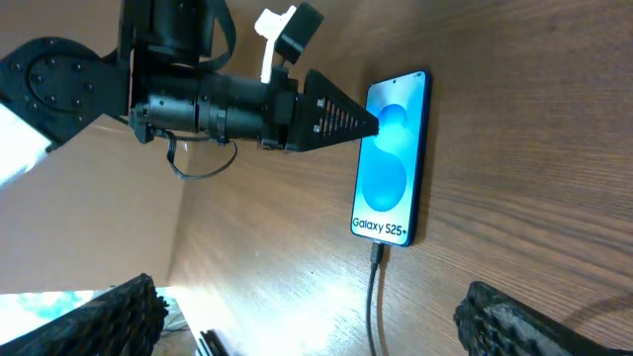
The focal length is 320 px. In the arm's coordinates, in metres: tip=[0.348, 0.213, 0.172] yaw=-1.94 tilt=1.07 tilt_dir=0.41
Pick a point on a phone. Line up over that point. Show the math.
Phone: pixel (392, 149)
Going straight down, the gripper lands at: (540, 275)
Gap right in the image ≈ -0.103 m
Gap up in the image ≈ 0.110 m
Image right, in the arm's axes = (cos(yaw), sin(yaw)) = (cos(-1.94), sin(-1.94)) = (-0.361, -0.933)
Image up, in the arm's axes = (-sin(yaw), cos(yaw)) = (0.933, -0.361)
Move = gap right * image right + gap up * image up = -0.103 * (-0.361, -0.933) + 0.110 * (0.933, -0.361) = (0.140, 0.056) m
Target = tip + move = (0.348, 0.213) + (0.140, 0.056) = (0.488, 0.269) m
Distance to move = sqrt(0.140^2 + 0.056^2) = 0.151 m
Lined up already (within 0.02 m)? 0.151 >= 0.02, so no
